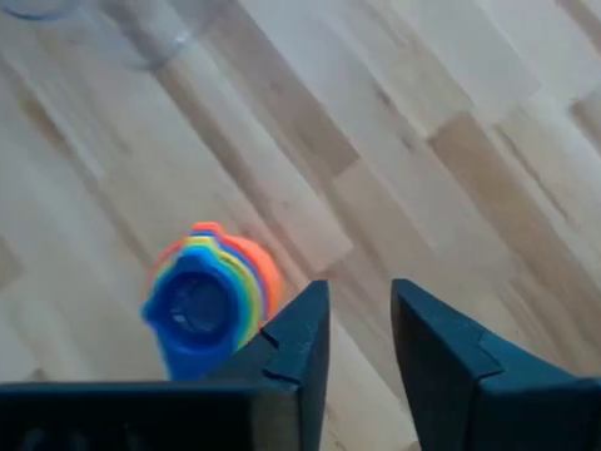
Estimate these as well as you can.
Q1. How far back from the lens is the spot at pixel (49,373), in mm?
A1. That's 344 mm.

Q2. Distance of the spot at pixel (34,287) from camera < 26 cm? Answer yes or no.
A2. no

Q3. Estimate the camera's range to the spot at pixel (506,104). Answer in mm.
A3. 285 mm, roughly.

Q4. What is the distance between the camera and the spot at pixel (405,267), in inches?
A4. 11.7 in.

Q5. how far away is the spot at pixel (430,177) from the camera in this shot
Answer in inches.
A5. 11.6 in from the camera.

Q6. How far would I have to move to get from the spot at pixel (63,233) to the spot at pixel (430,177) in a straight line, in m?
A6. ~0.295 m

